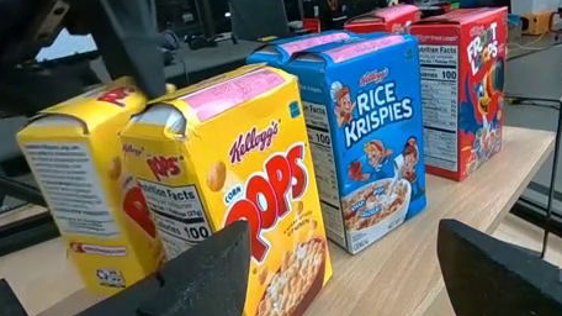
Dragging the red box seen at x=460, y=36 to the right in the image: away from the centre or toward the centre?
Away from the centre
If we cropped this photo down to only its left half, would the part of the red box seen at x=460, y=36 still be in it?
No
